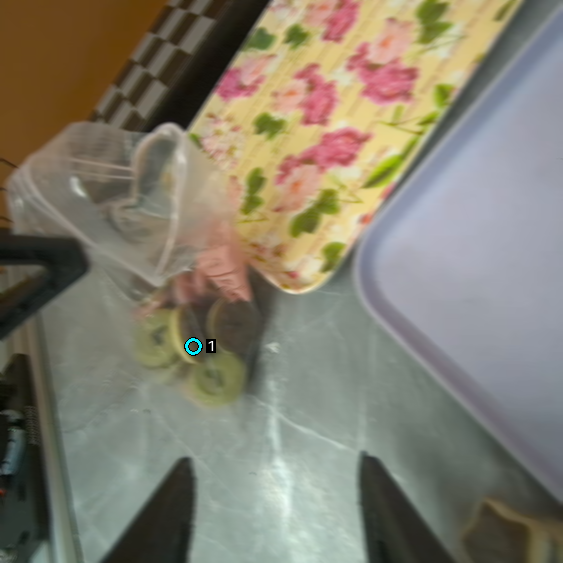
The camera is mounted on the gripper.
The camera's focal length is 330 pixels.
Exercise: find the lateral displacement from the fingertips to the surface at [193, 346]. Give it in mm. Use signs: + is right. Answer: -45
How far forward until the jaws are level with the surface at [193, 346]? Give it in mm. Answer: 79
